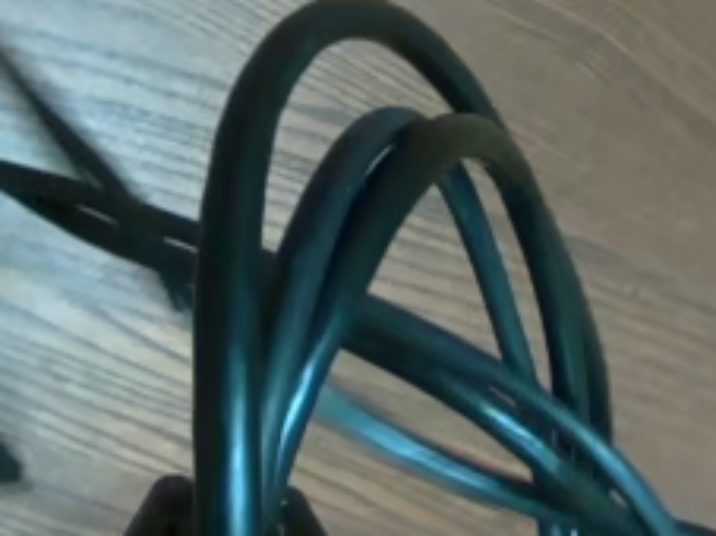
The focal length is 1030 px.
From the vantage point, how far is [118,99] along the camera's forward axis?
406 mm

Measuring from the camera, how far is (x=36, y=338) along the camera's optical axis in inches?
15.50

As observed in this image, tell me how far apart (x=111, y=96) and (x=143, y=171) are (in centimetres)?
3.3

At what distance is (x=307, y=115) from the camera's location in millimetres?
453

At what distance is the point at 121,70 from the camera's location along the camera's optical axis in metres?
0.406

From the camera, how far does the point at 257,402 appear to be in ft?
0.247

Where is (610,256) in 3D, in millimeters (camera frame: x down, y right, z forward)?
(-7, 128, 547)

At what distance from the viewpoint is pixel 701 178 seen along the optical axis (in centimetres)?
58.0

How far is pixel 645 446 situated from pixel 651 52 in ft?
0.681

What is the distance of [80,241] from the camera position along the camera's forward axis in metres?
0.401

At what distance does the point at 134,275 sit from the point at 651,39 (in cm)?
31.3

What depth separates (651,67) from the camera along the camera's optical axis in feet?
1.833

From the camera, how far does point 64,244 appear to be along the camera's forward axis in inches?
15.66

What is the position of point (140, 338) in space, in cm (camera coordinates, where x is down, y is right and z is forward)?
(2.9, -9.0, 41.6)

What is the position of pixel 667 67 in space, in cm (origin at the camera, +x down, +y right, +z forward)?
(-10.9, 16.5, 56.6)
